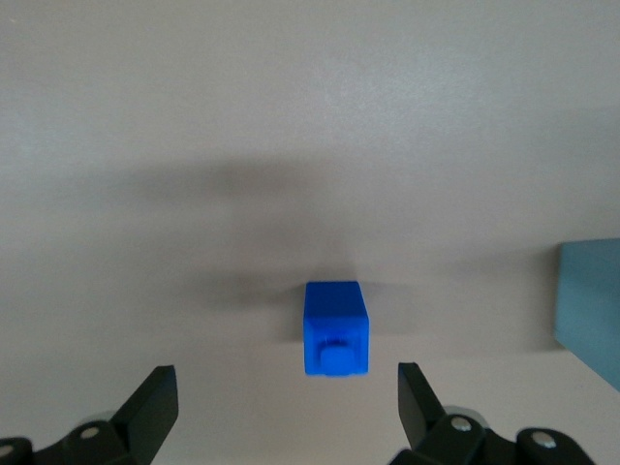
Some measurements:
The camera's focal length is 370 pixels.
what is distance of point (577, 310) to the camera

I'd say 29.4 centimetres.

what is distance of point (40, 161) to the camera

I'd say 29.9 centimetres.

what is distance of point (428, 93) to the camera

I'd say 28.6 centimetres.

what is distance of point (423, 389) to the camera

I'd say 11.7 centimetres.

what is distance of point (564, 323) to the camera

I'd say 31.3 centimetres.

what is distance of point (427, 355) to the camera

I'd say 33.9 centimetres.

